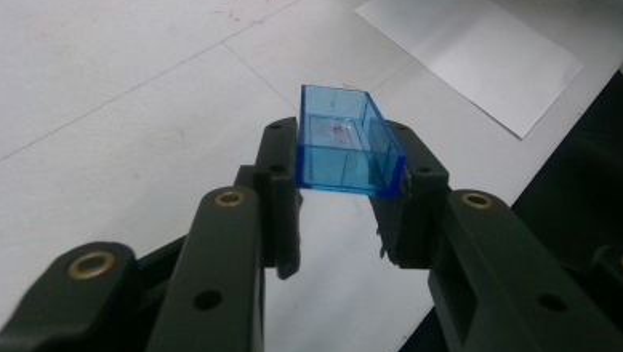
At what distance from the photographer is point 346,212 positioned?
18.5 cm

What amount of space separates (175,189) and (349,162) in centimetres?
12.0

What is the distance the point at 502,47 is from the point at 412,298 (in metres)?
0.205

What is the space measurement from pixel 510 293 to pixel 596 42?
32.6 cm

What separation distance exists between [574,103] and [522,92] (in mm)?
38

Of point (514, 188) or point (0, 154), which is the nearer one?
point (0, 154)

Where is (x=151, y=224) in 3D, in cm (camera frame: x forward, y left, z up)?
(16.9, 7.8, -2.4)

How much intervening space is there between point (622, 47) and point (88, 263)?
1.259ft

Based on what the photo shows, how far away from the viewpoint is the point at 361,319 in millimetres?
162

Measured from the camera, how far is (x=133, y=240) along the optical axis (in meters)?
0.164

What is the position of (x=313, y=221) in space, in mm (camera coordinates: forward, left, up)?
(180, -1, -24)

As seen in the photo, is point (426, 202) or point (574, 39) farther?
point (574, 39)

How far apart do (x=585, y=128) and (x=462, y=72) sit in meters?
0.092

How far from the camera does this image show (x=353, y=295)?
16.6 cm

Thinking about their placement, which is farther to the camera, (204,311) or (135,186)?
(135,186)

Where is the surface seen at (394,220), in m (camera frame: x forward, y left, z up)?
(0.092, -0.022, -0.012)

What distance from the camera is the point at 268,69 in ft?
0.731

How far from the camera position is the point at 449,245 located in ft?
0.262

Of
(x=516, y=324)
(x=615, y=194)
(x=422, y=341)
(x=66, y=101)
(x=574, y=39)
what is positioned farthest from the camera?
(x=574, y=39)

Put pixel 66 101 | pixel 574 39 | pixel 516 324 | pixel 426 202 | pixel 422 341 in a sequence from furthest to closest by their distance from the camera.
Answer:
pixel 574 39 > pixel 66 101 > pixel 422 341 > pixel 426 202 > pixel 516 324

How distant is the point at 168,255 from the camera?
0.076 meters

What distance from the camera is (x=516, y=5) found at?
28.7cm

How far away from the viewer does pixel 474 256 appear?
0.064 m
